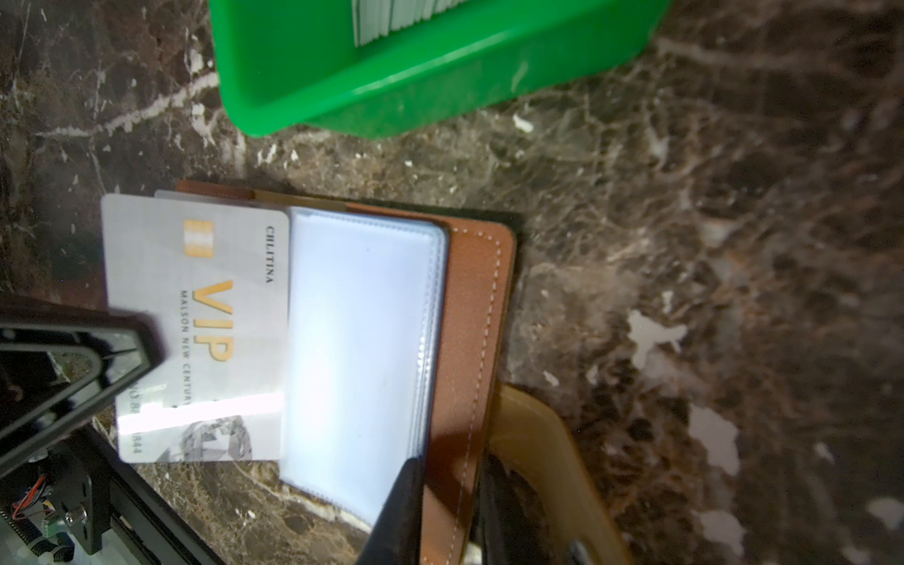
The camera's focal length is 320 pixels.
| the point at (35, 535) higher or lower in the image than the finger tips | lower |
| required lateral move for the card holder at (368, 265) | left |
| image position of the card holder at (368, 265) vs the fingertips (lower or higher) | higher |
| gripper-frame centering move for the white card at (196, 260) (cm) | 8.2 left, 5.0 up |
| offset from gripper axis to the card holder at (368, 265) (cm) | 2.3 left, 5.2 up |
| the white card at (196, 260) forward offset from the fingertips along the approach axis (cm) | 3.7 |
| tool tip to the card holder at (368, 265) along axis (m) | 0.027 |
